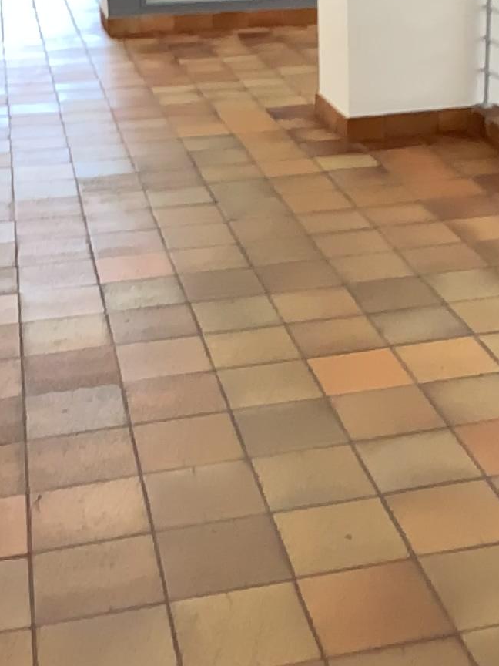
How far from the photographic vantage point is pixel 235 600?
8.01 ft

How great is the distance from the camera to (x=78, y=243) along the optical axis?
441 centimetres

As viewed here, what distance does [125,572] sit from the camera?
2.55m

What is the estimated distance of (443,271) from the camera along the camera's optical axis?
3982mm

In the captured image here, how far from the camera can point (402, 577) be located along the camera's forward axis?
247cm

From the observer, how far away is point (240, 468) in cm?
291

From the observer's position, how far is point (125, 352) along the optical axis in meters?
3.54

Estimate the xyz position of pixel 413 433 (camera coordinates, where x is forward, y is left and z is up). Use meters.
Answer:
(3.01, -0.41, -0.25)

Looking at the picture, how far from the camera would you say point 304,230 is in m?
4.40

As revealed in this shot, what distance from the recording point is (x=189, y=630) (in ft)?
7.76
